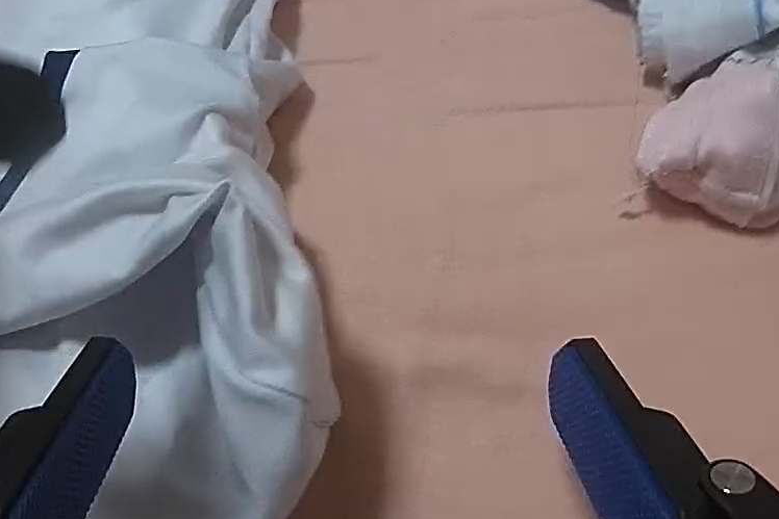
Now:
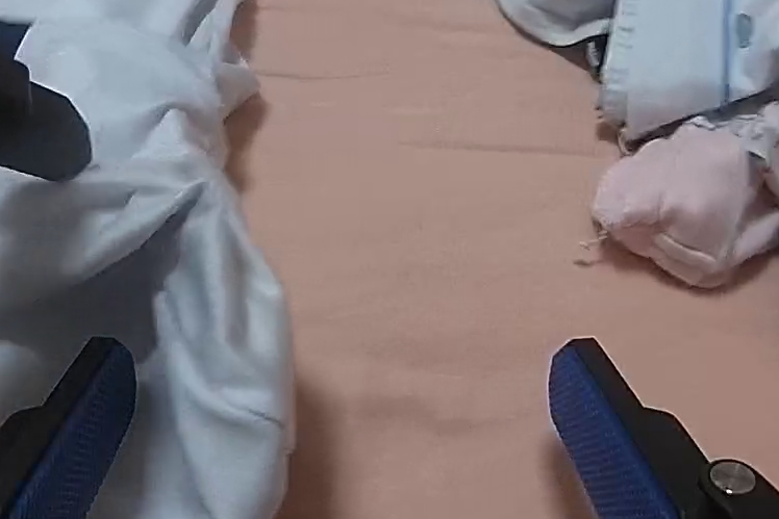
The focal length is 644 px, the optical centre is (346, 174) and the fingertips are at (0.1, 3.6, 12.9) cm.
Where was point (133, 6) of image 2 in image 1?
[174, 18]
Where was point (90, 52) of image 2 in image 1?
[133, 70]
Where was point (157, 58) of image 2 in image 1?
[195, 66]
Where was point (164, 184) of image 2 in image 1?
[196, 185]
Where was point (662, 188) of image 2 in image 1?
[699, 132]
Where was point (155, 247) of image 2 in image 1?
[194, 244]
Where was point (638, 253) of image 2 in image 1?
[684, 199]
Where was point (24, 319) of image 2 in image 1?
[85, 321]
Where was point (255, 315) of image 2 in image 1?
[283, 299]
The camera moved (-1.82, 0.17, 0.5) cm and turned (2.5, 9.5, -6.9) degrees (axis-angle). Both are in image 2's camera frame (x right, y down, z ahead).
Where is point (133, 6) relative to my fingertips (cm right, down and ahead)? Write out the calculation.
In image 1: (174, 18)
Lens distortion: too large to triangulate
Estimated depth ≈ 20.6 cm
Right of the camera ≈ -7.3 cm
Down from the camera ≈ -5.7 cm
Offset = (right, down, depth) − fingertips = (-7.3, -5.7, 20.6) − (0.1, 3.6, 12.9) = (-7.4, -9.3, 7.7) cm
Would closing now pinch that exact spot? no
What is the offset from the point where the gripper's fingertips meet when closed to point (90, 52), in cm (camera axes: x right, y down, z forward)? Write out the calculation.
In image 1: (133, 70)
Lens distortion: too large to triangulate
Estimated depth ≈ 16.7 cm
Right of the camera ≈ -7.2 cm
Down from the camera ≈ -3.4 cm
Offset = (right, down, depth) − fingertips = (-7.2, -3.4, 16.7) − (0.1, 3.6, 12.9) = (-7.3, -7.0, 3.8) cm
Would closing now pinch that exact spot? no
